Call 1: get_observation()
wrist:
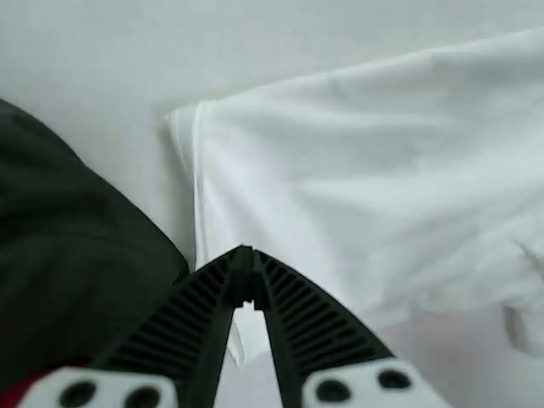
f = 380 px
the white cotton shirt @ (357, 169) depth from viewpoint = 20.4 centimeters
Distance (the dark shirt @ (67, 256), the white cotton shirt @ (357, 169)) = 15.0 centimeters
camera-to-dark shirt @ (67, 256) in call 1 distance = 18.0 centimeters
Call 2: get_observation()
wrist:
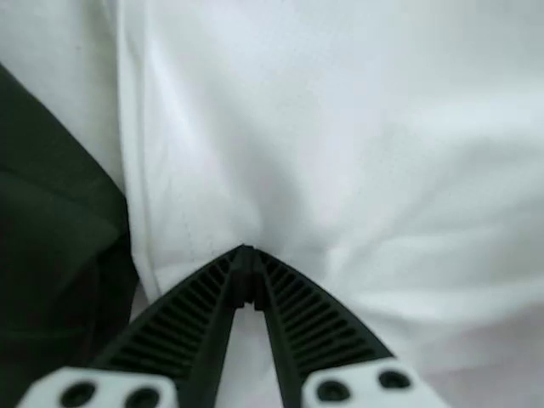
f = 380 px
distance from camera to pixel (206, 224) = 12.7 centimeters
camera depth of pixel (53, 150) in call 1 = 18.3 centimeters
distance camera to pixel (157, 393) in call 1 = 7.1 centimeters
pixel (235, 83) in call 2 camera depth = 11.5 centimeters
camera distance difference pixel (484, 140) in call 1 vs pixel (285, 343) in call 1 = 11.0 centimeters
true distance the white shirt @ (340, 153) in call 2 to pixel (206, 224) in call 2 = 5.0 centimeters
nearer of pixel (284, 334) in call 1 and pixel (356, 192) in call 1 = pixel (284, 334) in call 1
